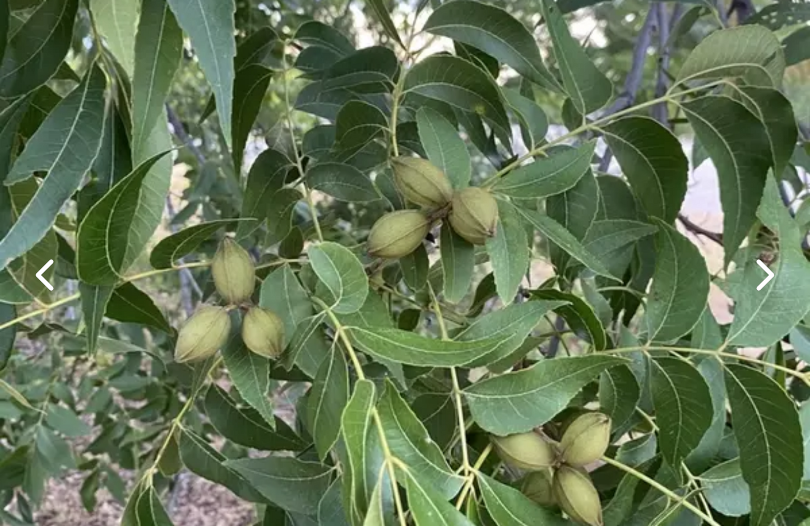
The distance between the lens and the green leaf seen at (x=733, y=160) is 31.0 in.
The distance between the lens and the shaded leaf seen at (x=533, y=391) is 26.5 in.
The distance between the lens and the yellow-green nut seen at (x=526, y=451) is 26.9 in.
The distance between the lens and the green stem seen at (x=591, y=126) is 30.8 in.
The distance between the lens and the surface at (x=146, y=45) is 24.7 in.
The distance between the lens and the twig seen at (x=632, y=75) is 44.4 in.
